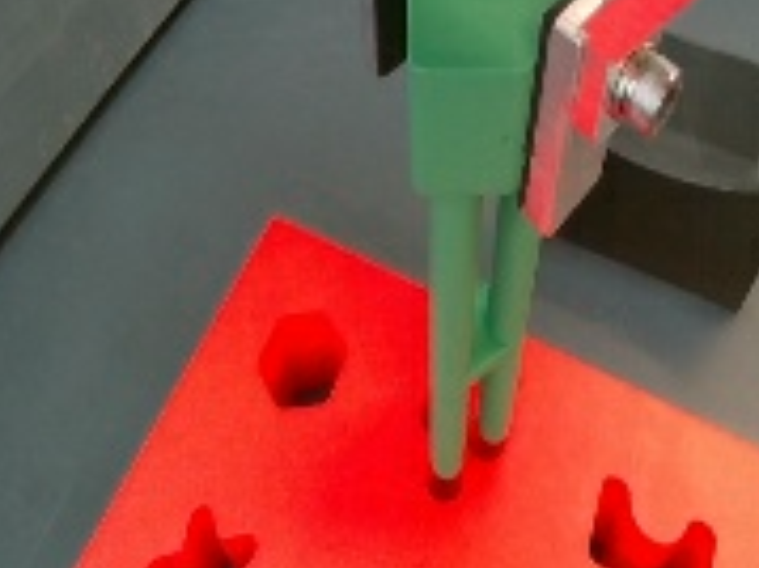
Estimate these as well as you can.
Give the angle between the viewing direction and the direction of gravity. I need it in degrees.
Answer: 34°.
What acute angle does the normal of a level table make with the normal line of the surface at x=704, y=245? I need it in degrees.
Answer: 90°.
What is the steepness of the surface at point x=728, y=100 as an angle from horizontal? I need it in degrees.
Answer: 54°.
